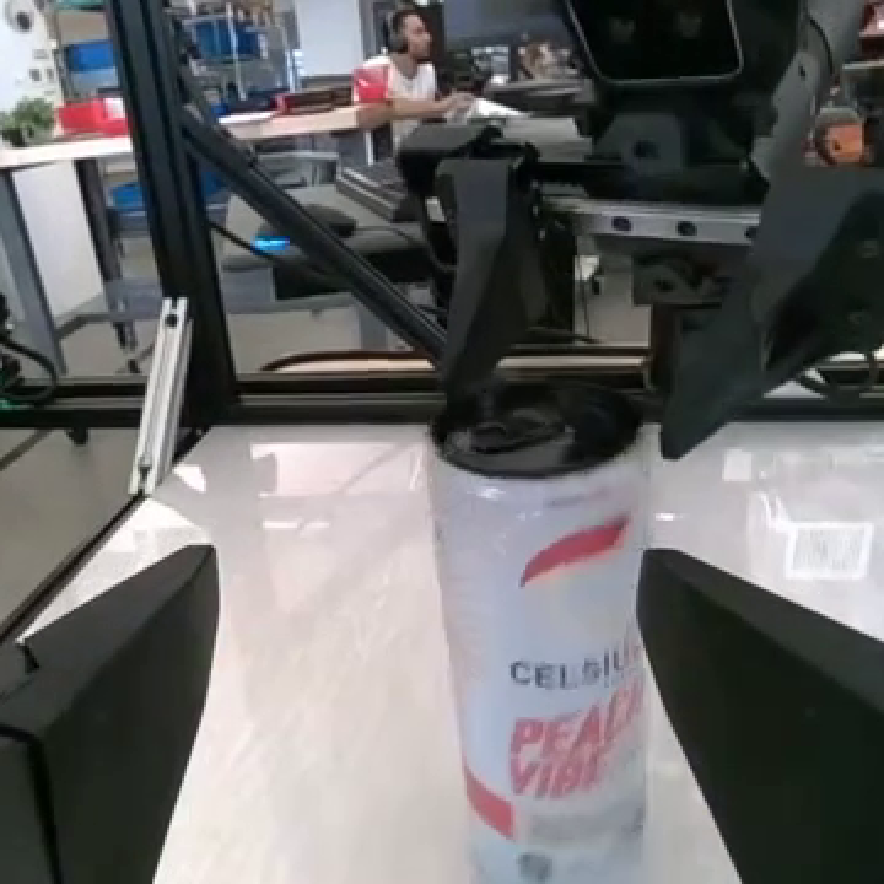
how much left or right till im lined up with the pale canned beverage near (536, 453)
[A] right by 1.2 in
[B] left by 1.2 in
A
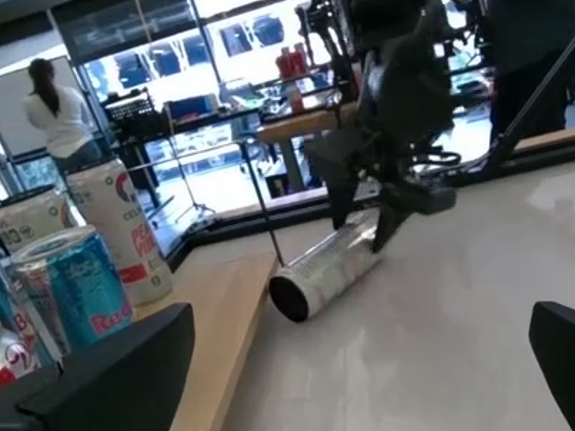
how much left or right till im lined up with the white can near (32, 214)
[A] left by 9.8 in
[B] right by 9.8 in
A
